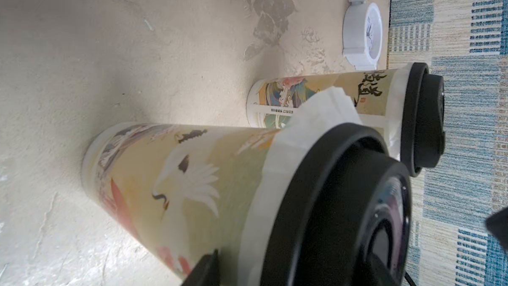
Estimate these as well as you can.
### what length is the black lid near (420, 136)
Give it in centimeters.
8.1

